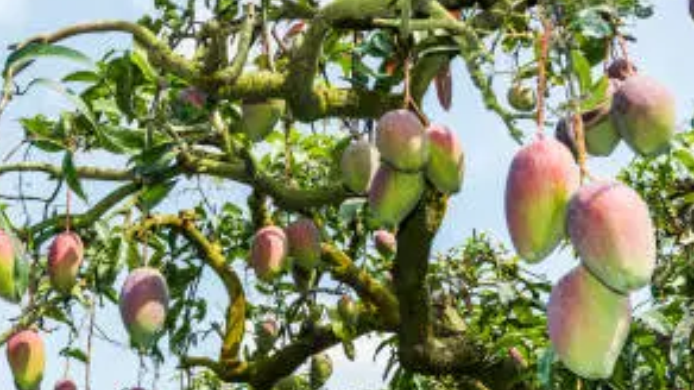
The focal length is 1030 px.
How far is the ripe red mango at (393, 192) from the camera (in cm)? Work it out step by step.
Edge pixels: (388, 164), (388, 228)
Physical size ≈ 7.8 cm
Apparent size = 228 − 164 = 64 px
Distance = focal length × physical size / apparent size = 1030 × 7.8 / 64 = 125.5 cm
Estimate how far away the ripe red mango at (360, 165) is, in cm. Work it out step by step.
Edge pixels: (360, 136), (360, 193)
Physical size ≈ 8.5 cm
Apparent size = 193 − 136 = 57 px
Distance = focal length × physical size / apparent size = 1030 × 8.5 / 57 = 153.6 cm
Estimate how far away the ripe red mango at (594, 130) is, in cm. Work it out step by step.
Edge pixels: (555, 133), (619, 133)
Physical size ≈ 8.7 cm
Apparent size = 619 − 555 = 64 px
Distance = focal length × physical size / apparent size = 1030 × 8.7 / 64 = 140.0 cm
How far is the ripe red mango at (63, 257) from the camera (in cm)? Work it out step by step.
Edge pixels: (71, 230), (57, 290)
Physical size ≈ 7.9 cm
Apparent size = √((71 − 57)² + (290 − 230)²) = 62 px
Distance = focal length × physical size / apparent size = 1030 × 7.9 / 62 = 131.2 cm
